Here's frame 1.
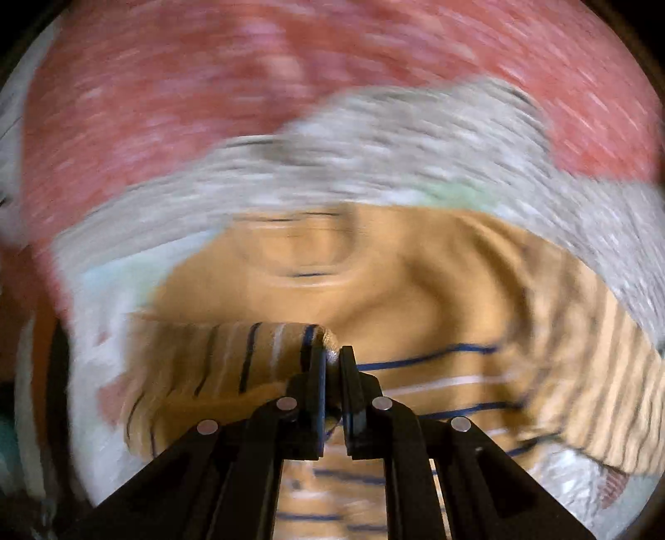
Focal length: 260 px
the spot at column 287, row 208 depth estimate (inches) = 10.8
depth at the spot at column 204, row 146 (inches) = 9.1
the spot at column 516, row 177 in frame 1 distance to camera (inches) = 7.7
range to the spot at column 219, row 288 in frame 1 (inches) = 9.8
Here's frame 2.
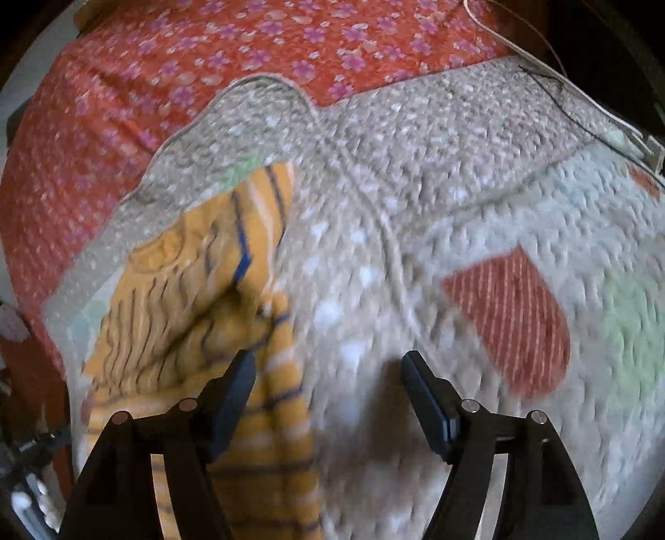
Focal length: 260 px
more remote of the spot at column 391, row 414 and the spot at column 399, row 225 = spot at column 399, row 225
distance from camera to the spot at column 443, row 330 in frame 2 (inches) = 4.8
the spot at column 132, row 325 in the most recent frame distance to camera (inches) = 10.1
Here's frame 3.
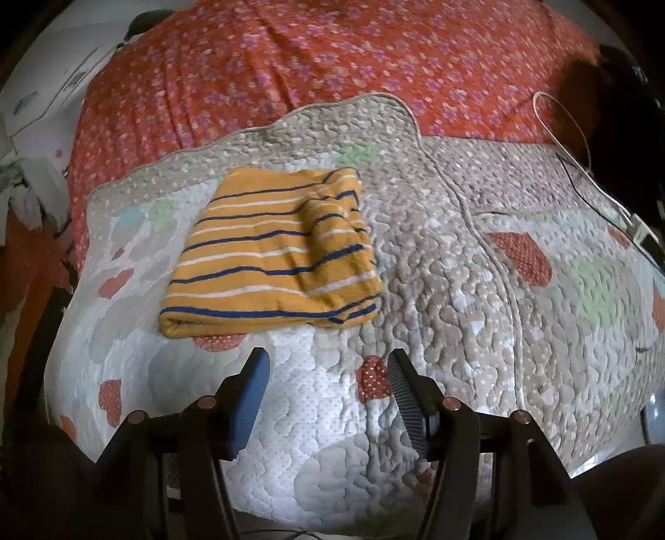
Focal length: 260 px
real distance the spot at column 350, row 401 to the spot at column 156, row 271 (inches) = 13.2
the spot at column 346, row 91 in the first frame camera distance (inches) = 7.2
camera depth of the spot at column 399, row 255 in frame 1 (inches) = 7.9
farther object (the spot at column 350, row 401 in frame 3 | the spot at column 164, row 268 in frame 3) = spot at column 164, row 268 in frame 3
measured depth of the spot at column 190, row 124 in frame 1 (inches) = 8.2
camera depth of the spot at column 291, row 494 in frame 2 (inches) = 4.2
